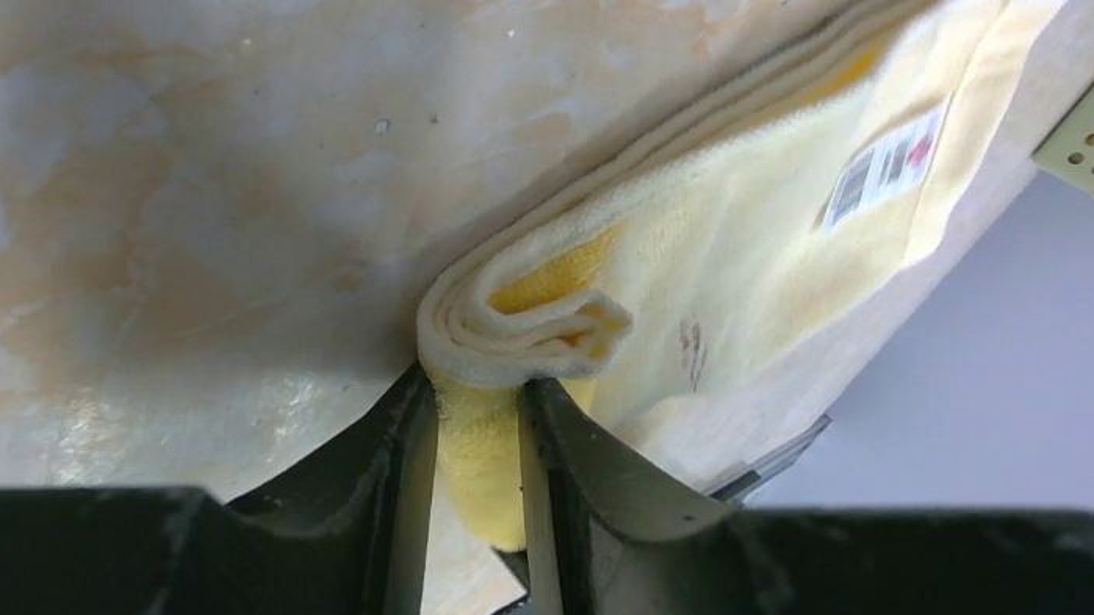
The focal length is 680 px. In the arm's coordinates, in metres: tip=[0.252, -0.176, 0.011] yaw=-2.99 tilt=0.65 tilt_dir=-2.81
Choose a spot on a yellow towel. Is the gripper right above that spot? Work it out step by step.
Yellow towel: pixel (722, 240)
Going straight down, the gripper lands at: (472, 375)
Offset right in the image ~ 0.076 m
Offset up in the image ~ 0.007 m
Image right, in the arm's axes = (cos(yaw), sin(yaw)) = (cos(-2.99), sin(-2.99)) = (-0.989, -0.151)
Image up, in the arm's axes = (-sin(yaw), cos(yaw)) = (0.151, -0.989)
Move = offset right * image right + offset up * image up = 0.076 * (-0.989, -0.151) + 0.007 * (0.151, -0.989) = (-0.074, -0.018) m
Goal = tip + move = (0.252, -0.176) + (-0.074, -0.018) = (0.178, -0.194) m
Length of the move = sqrt((-0.074)**2 + (-0.018)**2) = 0.076 m
Lined up (within 0.02 m)? 0.076 >= 0.02, so no
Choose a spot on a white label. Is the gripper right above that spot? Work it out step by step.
White label: pixel (888, 169)
Going straight down, the gripper lands at: (472, 375)
Offset right in the image ~ 0.161 m
Offset up in the image ~ -0.004 m
Image right, in the arm's axes = (cos(yaw), sin(yaw)) = (cos(-2.99), sin(-2.99)) = (-0.989, -0.151)
Image up, in the arm's axes = (-sin(yaw), cos(yaw)) = (0.151, -0.989)
Move = offset right * image right + offset up * image up = 0.161 * (-0.989, -0.151) + (-0.004) * (0.151, -0.989) = (-0.160, -0.020) m
Goal = tip + move = (0.252, -0.176) + (-0.160, -0.020) = (0.092, -0.196) m
Length of the move = sqrt((-0.160)**2 + (-0.020)**2) = 0.161 m
Lined up (within 0.02 m)? 0.161 >= 0.02, so no
